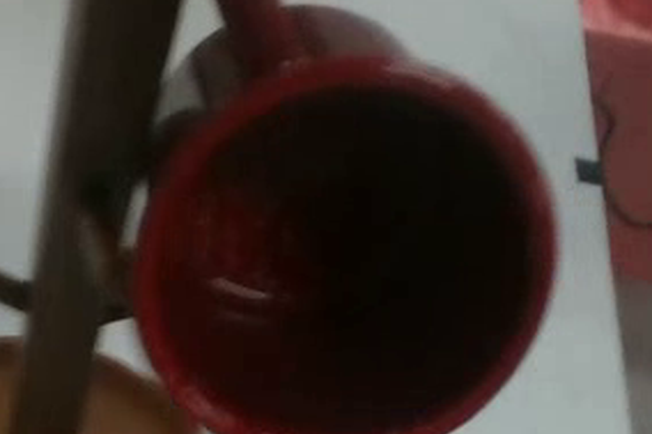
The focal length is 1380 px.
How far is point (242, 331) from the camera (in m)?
0.39
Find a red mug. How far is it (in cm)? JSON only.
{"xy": [343, 269], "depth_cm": 40.2}
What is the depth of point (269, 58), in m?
0.31
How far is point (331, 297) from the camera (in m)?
0.40
